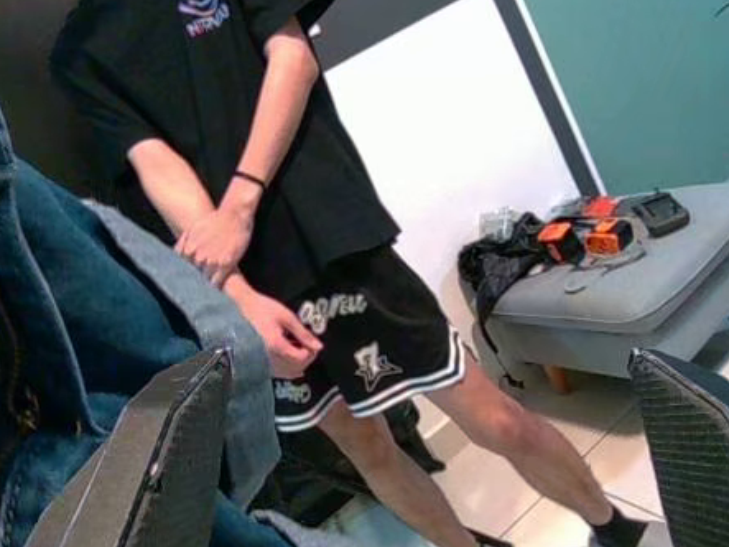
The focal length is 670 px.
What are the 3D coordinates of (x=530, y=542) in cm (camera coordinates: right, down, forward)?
(31.0, 50.4, 124.2)

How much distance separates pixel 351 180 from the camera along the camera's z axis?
3.096ft

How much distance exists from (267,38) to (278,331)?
40.5 cm

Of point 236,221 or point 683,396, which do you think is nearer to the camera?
point 683,396

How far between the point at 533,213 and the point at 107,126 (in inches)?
40.86

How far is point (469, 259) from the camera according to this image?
5.083 feet

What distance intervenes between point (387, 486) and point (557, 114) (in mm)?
1029

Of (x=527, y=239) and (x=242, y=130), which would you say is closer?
(x=242, y=130)

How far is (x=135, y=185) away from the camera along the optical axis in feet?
3.290

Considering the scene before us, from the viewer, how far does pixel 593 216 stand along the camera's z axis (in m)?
1.497

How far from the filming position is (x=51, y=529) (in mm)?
77

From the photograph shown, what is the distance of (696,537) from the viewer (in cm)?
9.4

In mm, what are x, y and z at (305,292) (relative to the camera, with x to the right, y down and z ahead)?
(-84, 26, 942)

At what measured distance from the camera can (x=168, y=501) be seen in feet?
0.272

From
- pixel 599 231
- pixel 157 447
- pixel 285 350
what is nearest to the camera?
pixel 157 447

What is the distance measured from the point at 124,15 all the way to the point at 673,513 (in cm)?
101.3

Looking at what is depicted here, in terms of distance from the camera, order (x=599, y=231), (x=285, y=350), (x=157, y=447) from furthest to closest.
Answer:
1. (x=599, y=231)
2. (x=285, y=350)
3. (x=157, y=447)

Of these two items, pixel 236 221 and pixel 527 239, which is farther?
pixel 527 239

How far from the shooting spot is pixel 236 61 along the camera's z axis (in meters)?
0.936

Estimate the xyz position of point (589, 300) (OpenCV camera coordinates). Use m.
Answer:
(0.426, 0.051, 1.258)

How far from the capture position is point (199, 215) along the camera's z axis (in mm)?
908

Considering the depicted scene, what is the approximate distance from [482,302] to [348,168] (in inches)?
25.19

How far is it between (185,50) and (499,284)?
2.707 feet
